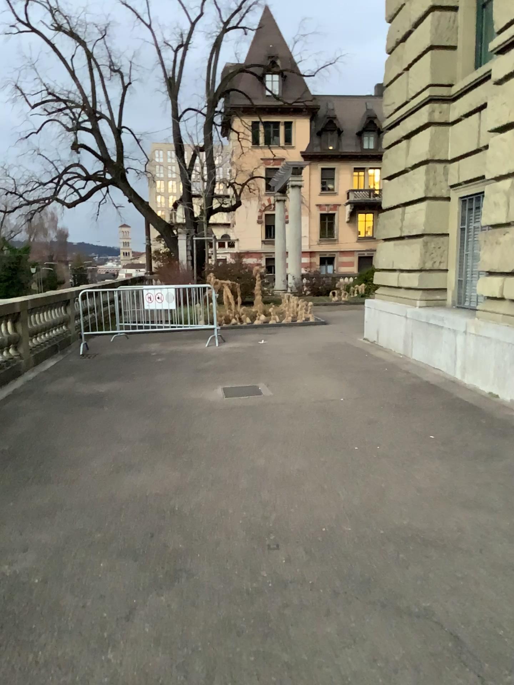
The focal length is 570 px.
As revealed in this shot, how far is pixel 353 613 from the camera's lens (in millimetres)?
2375

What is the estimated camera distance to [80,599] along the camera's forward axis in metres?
2.55

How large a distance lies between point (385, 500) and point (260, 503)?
2.51ft

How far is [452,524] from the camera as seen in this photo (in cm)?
310

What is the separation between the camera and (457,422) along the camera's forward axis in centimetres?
483

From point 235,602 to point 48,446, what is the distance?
2762mm

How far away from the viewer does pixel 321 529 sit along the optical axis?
310 centimetres

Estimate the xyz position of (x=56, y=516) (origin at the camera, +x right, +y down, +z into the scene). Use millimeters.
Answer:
(-1197, 1088, 3395)

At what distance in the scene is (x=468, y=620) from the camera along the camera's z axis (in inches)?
90.6

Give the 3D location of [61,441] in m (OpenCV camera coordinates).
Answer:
(-1.65, 0.91, 4.82)

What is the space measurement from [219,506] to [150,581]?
0.83 m

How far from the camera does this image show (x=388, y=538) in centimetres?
299

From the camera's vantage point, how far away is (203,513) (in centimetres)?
335

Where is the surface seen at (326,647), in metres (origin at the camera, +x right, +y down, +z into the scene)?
(0.27, 1.20, 2.18)

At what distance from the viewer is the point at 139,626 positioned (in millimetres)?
2350

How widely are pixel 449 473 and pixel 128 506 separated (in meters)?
2.11
